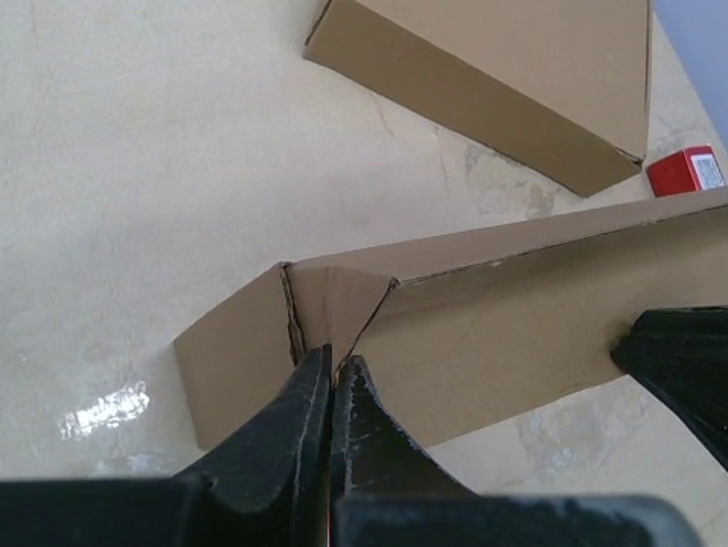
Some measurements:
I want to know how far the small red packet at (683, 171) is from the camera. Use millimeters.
505
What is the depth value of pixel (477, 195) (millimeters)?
447
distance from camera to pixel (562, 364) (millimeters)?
206
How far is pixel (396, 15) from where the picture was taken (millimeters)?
377
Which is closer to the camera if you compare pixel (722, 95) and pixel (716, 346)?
pixel (716, 346)
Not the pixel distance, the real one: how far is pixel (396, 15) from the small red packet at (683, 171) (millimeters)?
295
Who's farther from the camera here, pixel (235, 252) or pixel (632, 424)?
pixel (632, 424)
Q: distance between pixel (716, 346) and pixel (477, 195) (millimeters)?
276
